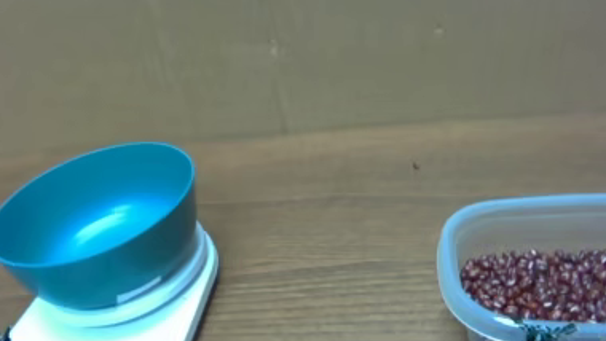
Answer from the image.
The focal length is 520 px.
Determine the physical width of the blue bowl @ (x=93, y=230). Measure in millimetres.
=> Probably around 153 mm.
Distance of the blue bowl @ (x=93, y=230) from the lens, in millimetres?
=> It's 476 mm away.
